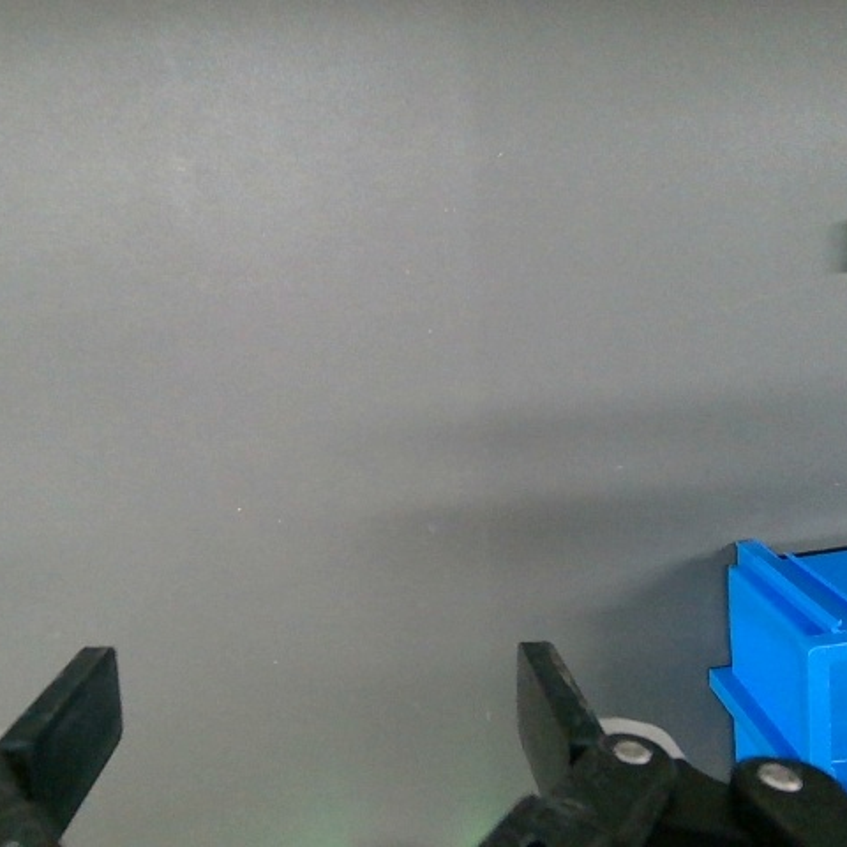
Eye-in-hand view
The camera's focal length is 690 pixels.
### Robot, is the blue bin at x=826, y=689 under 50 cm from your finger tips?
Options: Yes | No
Yes

